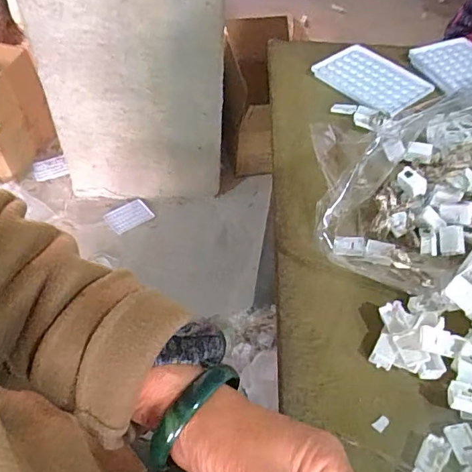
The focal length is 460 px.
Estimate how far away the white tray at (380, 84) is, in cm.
58.5
